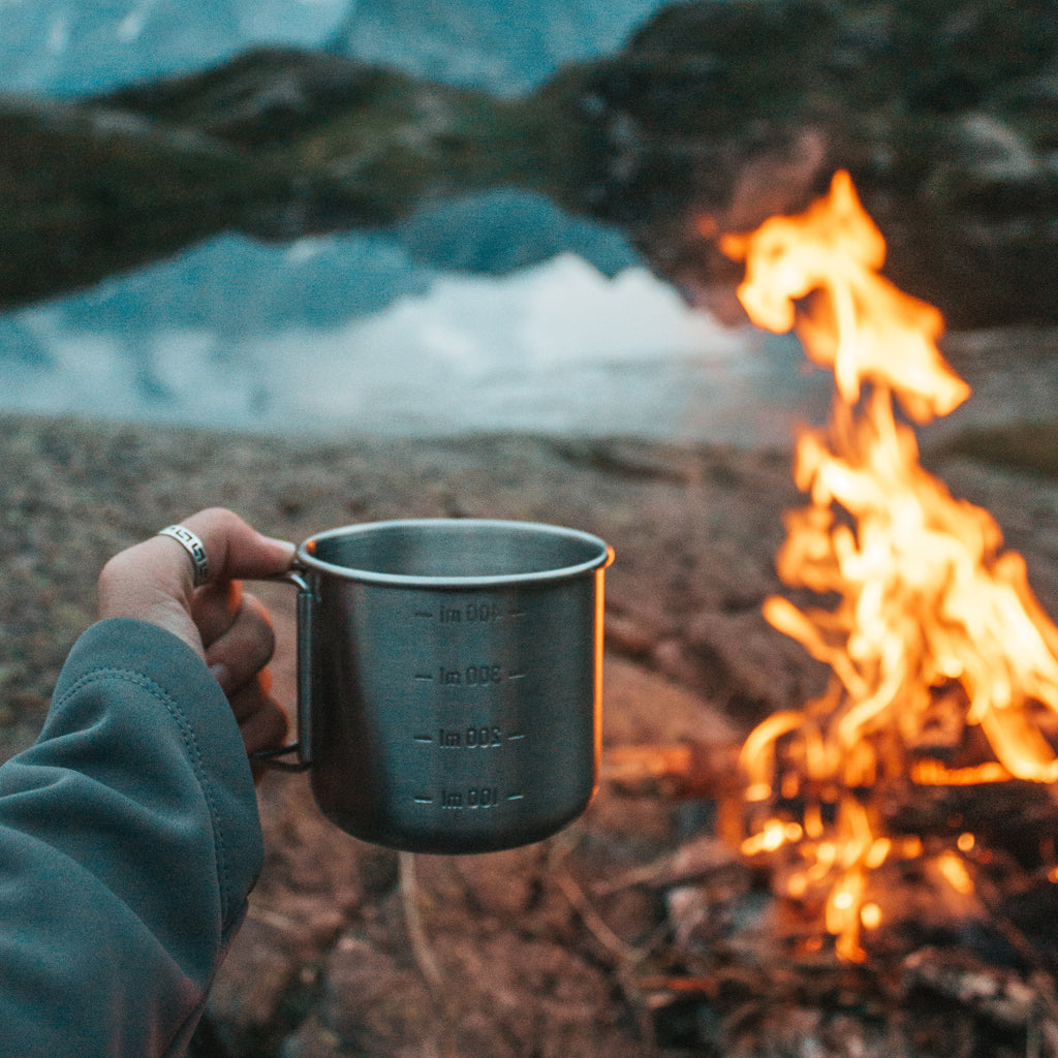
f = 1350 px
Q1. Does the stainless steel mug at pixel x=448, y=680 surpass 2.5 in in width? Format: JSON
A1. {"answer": true}

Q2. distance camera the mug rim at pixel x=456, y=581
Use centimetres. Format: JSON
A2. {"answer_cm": 36.3}

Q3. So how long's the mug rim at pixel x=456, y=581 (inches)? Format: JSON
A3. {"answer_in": 3.5}

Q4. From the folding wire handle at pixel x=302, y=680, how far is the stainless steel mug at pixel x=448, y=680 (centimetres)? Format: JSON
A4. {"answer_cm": 5.7}

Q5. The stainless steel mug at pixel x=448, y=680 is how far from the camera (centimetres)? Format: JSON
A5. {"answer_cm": 37.0}

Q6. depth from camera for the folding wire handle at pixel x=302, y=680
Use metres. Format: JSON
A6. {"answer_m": 0.404}

